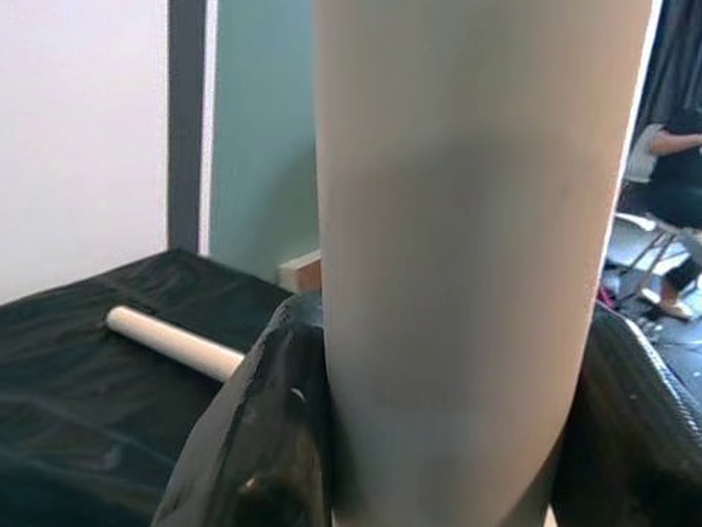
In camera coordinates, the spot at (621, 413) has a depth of 2.3 in.
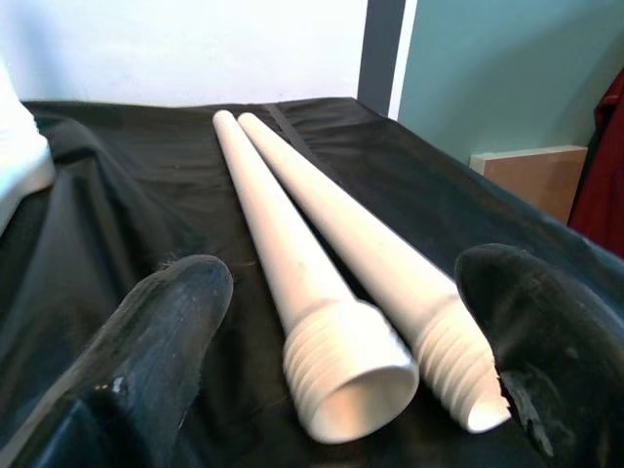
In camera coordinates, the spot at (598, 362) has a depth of 2.3 in.
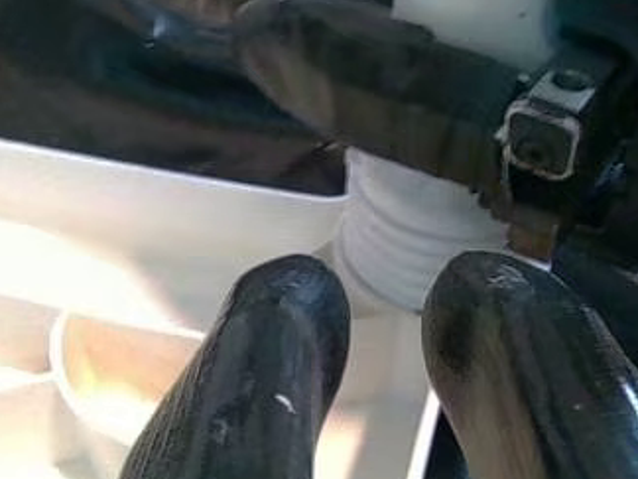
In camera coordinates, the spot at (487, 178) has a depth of 5.6 in.
